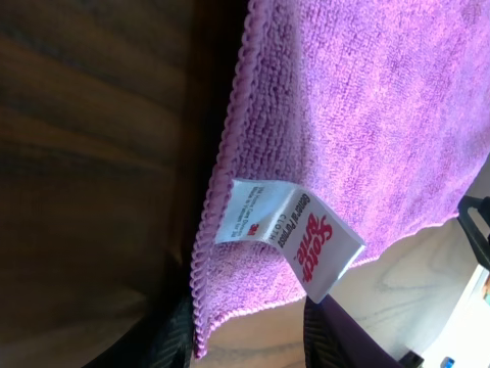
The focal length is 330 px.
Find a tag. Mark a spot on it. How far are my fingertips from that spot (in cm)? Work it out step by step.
Where the fingertips would meet: at (243, 302), depth ≈ 9.5 cm
Tag: at (277, 215), depth ≈ 9.4 cm
Ahead = object depth - fingertip depth = 9.4 - 9.5 = -0.1 cm
Right of the fingertips ≈ 1.0 cm
Down from the fingertips ≈ -2.5 cm
Straight-line distance = √(ahead² + right² + down²) = √((-0.1)² + 1.0² + (-2.5)²) = 2.7 cm
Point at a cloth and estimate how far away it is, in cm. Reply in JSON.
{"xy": [374, 83], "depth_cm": 11.6}
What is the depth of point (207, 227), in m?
0.08
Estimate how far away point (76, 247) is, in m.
0.07
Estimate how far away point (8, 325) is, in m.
0.07
